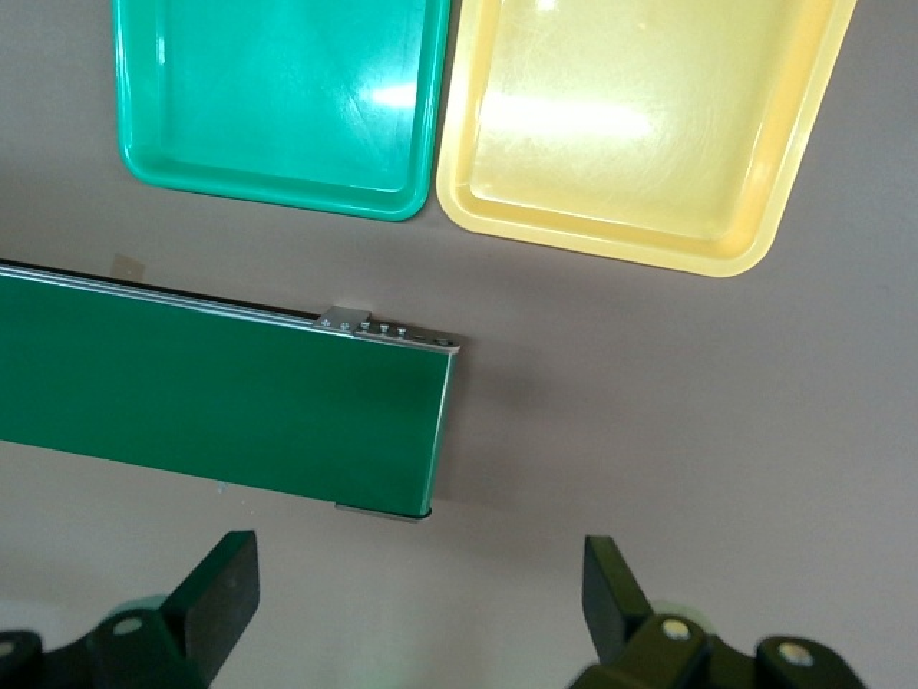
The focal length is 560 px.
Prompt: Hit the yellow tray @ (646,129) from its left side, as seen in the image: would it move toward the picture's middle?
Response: no

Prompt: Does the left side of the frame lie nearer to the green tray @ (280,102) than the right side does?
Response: yes

